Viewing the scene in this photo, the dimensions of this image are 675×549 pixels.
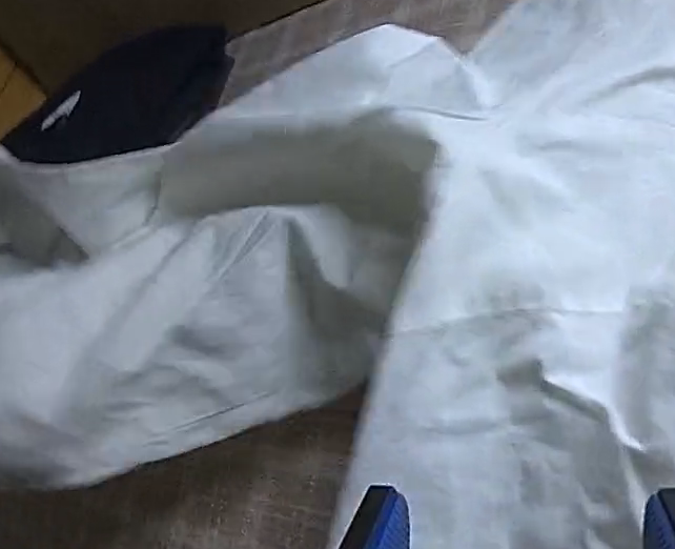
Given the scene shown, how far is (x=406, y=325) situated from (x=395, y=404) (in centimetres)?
2.1

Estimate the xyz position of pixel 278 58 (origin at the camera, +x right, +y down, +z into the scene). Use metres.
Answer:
(-0.043, -0.135, 0.392)

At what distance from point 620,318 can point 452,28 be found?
19.8 cm

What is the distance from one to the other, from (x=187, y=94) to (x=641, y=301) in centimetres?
31.3

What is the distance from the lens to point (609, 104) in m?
0.193

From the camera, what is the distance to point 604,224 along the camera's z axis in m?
0.172

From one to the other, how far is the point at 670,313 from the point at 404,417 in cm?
7.4

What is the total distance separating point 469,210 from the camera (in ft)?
0.593

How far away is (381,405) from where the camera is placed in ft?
0.549

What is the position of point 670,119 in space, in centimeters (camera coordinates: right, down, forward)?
(10.1, -5.1, 17.9)

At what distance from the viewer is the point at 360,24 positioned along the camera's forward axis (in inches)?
13.97

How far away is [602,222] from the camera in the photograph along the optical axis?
0.565 feet

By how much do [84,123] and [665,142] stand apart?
13.92 inches

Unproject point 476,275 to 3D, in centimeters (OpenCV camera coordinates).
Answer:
(3.7, 0.0, 17.1)

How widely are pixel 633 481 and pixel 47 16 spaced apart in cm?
55.1

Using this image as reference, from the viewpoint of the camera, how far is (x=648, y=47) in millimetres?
197

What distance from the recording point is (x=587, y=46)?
215 mm

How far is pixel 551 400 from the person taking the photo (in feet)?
0.491
